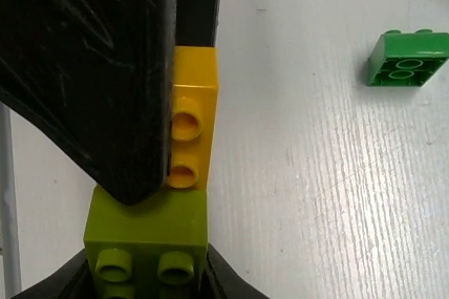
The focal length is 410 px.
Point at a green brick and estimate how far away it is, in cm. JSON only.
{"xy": [405, 59], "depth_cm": 21.9}
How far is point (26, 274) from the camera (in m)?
0.32
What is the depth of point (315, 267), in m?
0.26
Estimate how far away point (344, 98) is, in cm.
26.3
